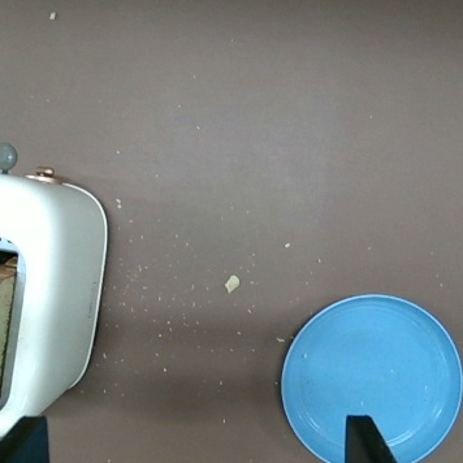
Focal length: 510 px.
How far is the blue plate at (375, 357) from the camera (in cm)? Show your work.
Physical size ~ 19.6 cm
Edge pixels: (282, 381), (462, 381)
Size in the image = 462 - 282 = 180 px
Depth = focal length * physical size / size in the image = 510 * 19.6 / 180 = 55.5 cm
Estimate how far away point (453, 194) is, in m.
0.562
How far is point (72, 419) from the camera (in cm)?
57.2
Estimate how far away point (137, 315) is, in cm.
56.9
